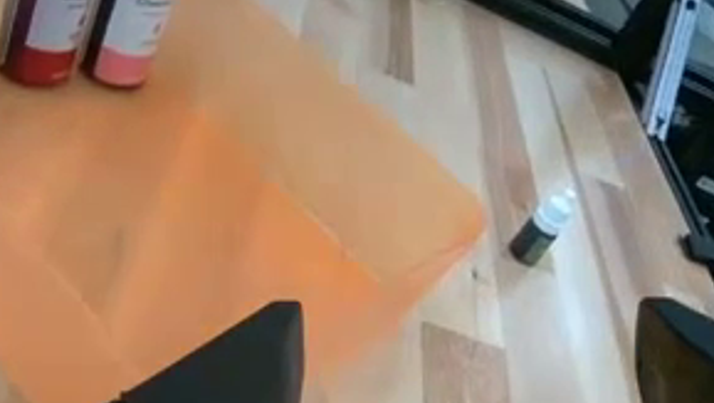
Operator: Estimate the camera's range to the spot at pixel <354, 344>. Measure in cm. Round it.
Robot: Somewhere near 34 centimeters.
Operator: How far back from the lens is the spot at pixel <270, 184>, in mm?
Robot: I'd say 416 millimeters.
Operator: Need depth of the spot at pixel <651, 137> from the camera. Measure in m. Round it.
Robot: Estimated at 0.72 meters.
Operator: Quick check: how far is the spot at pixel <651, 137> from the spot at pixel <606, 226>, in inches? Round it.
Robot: Close to 8 inches.
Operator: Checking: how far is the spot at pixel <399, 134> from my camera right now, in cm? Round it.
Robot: 37 centimeters, roughly.
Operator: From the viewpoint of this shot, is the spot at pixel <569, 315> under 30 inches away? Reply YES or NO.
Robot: YES.
